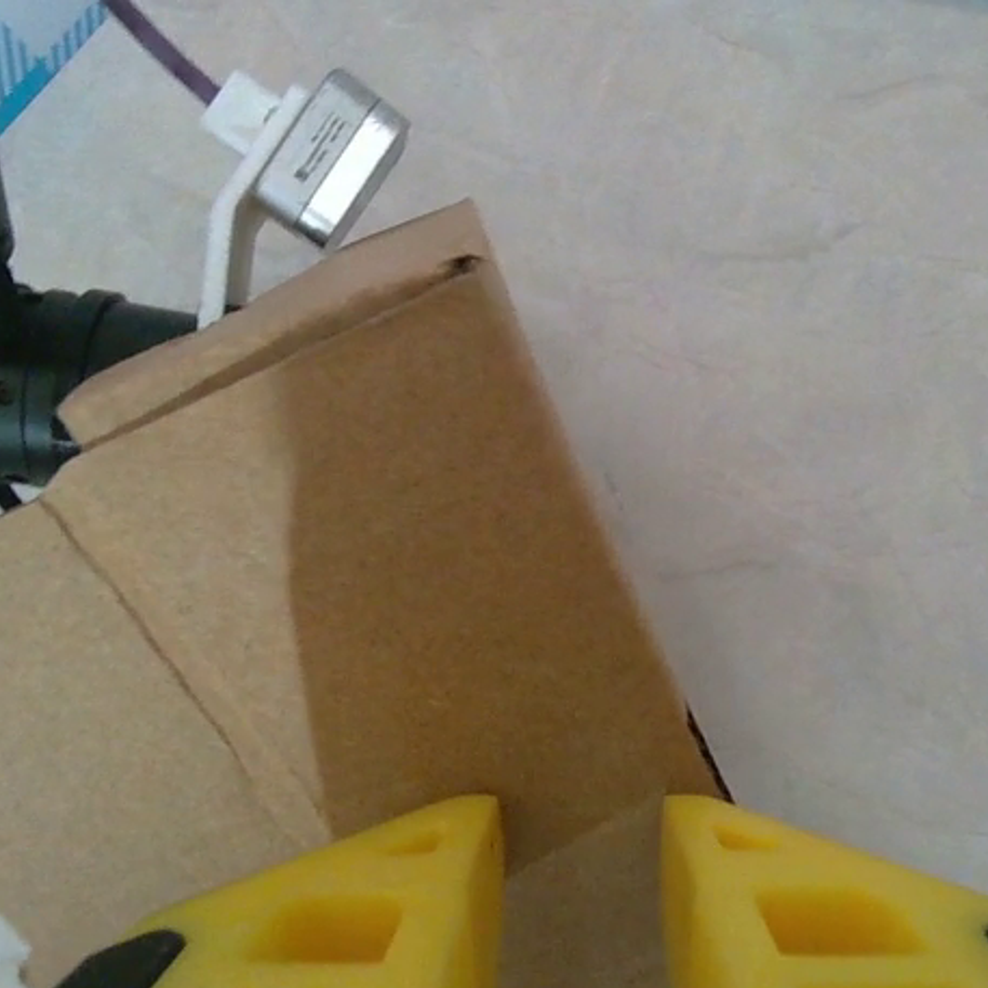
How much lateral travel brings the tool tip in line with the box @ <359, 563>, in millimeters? left by 22 millimeters
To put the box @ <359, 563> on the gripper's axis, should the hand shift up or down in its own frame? up
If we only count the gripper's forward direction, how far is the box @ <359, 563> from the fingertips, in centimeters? about 0.7 centimeters
